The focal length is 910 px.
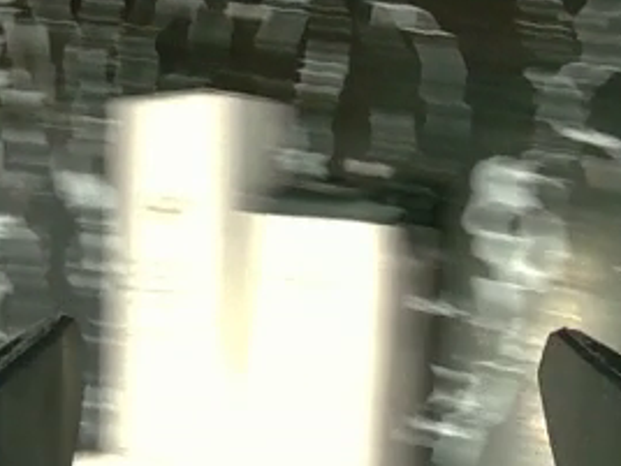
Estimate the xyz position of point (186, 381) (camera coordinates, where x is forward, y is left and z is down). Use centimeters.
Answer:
(34.2, 4.7, 5.6)

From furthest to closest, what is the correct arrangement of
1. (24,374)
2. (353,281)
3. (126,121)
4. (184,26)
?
1. (184,26)
2. (126,121)
3. (353,281)
4. (24,374)

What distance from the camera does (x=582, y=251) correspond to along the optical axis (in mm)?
295

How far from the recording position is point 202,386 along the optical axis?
33.8 cm

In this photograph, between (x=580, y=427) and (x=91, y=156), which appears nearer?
(x=580, y=427)

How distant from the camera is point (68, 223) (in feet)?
1.425

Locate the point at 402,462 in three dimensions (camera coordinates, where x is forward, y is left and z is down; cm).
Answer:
(33.0, -3.3, 8.4)

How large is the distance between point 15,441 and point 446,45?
243 millimetres

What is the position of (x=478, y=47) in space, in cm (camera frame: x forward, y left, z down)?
(31.7, -5.9, -6.5)

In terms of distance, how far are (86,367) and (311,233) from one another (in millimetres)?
168

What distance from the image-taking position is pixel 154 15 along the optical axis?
15.98 inches

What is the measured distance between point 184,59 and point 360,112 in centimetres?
9.5

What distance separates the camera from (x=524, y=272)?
0.305 meters

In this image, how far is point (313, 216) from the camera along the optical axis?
31.0 centimetres

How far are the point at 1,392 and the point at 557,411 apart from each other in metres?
0.081

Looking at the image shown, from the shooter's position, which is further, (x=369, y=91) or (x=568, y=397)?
(x=369, y=91)

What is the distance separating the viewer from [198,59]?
0.391 m

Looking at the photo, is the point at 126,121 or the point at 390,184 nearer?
the point at 390,184

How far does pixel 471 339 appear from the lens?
31.6cm

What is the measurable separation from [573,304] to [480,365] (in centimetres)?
3.9

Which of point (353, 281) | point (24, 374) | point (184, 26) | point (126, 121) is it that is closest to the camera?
point (24, 374)

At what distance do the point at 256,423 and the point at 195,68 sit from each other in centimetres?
15.7

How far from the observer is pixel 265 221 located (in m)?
0.322
